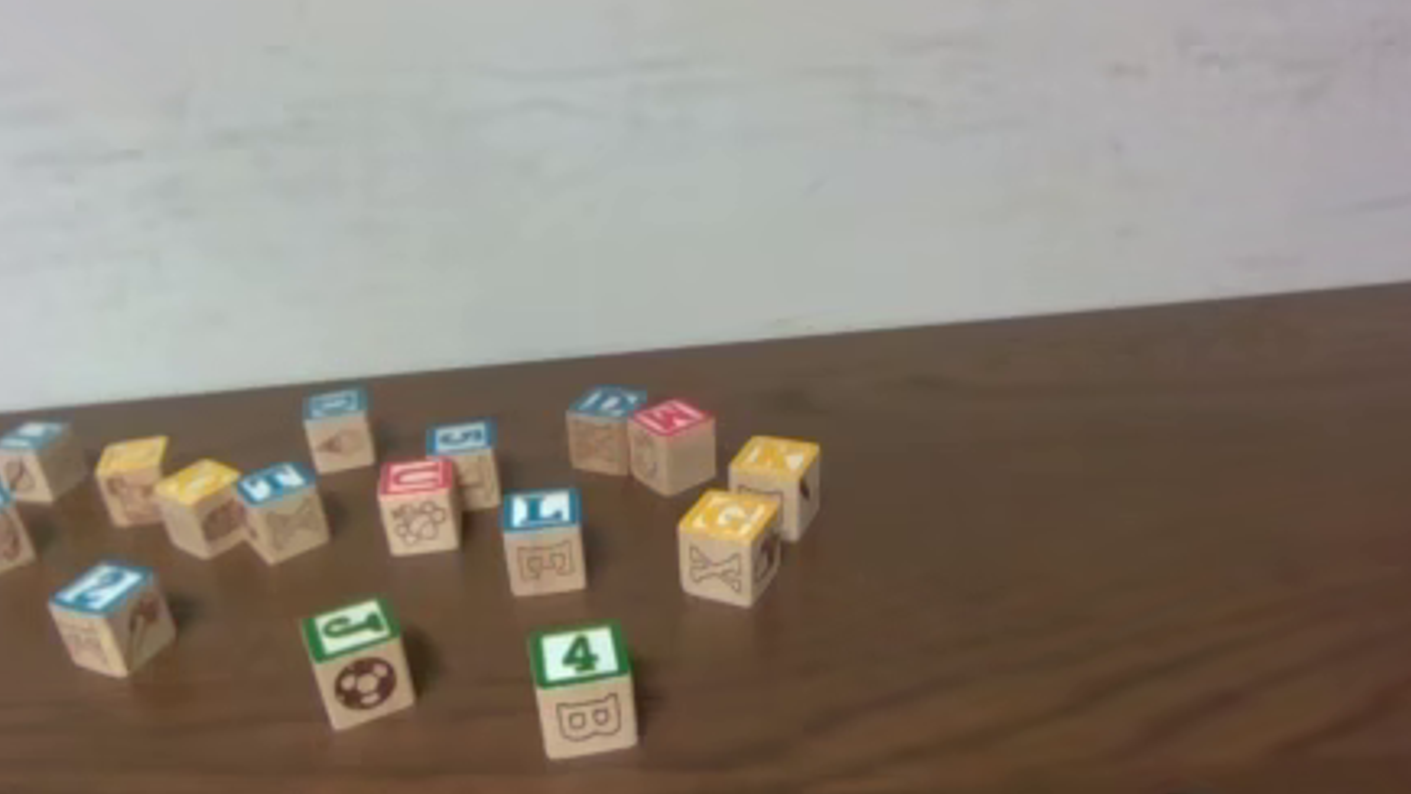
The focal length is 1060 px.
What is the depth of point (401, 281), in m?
0.598
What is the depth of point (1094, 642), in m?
0.358
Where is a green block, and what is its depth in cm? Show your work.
Pixel: (577, 655)
Endpoints: (530, 663), (623, 646)
Span in the image = √((623 - 530)² + (663 - 646)²) = 95 px
Real span ≈ 3.0 cm
Distance from the camera = focal length · real span / span in the image = 1060 · 3.0 / 95 = 33.5 cm
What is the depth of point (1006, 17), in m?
0.523
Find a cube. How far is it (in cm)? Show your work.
Pixel: (115, 623)
Endpoints: (91, 572), (139, 668)
Span in the image = √((139 - 91)² + (668 - 572)²) = 107 px
Real span ≈ 4.1 cm
Distance from the camera = focal length · real span / span in the image = 1060 · 4.1 / 107 = 40.6 cm
